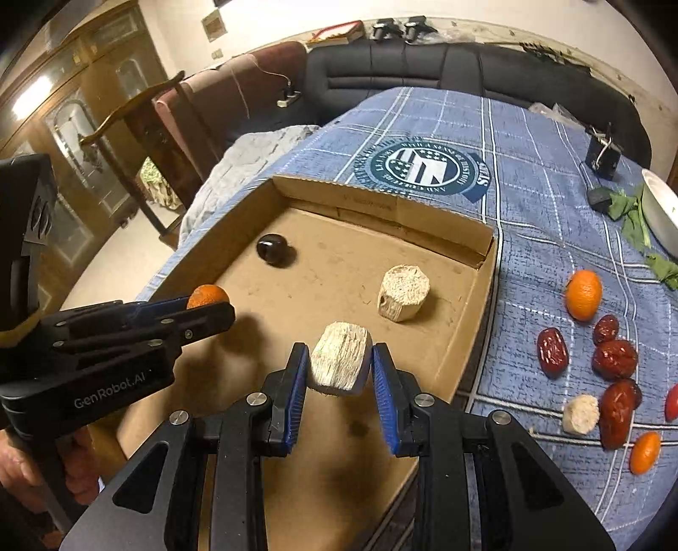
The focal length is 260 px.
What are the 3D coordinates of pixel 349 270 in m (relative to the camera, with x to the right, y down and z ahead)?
(0.009, -0.009, 0.186)

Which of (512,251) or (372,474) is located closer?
(372,474)

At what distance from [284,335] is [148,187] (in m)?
2.51

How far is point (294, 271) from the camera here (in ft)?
0.64

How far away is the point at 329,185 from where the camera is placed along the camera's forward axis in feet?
0.64

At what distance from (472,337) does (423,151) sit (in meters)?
0.24

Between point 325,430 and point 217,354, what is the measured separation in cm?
9.2

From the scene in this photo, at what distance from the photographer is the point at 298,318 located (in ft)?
0.56

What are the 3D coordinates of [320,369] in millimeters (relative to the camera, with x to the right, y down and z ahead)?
(-7, 35, 103)

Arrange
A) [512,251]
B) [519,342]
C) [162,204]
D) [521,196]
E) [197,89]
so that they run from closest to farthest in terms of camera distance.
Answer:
1. [519,342]
2. [512,251]
3. [521,196]
4. [197,89]
5. [162,204]

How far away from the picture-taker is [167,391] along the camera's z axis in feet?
0.51

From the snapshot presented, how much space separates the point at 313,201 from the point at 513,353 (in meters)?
0.20

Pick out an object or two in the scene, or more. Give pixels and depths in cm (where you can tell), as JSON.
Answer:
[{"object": "blue checked cloth", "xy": [529, 169], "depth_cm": 22.2}, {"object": "box", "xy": [483, 296], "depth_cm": 12.4}, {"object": "small pale chunk", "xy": [581, 413]}, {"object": "white bowl", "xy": [661, 211]}]

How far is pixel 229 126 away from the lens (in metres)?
1.07

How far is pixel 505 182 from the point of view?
21.4 centimetres

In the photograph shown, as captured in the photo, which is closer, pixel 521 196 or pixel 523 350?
pixel 523 350

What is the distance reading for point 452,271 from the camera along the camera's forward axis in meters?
0.17

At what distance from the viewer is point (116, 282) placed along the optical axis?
1.51m
